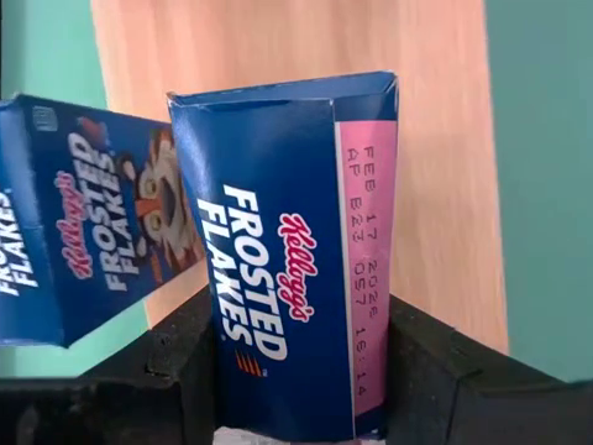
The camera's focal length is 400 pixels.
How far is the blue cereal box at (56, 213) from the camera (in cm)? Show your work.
Physical span ≈ 6.8 cm
Edges: (32, 96), (82, 335)
Span in the image = √((82 − 32)² + (335 − 96)²) = 244 px
Distance from the camera = focal length × physical span / span in the image = 400 × 6.8 / 244 = 11.1 cm
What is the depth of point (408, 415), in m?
0.07
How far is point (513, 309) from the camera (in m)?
0.23
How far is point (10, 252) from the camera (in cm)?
10.6
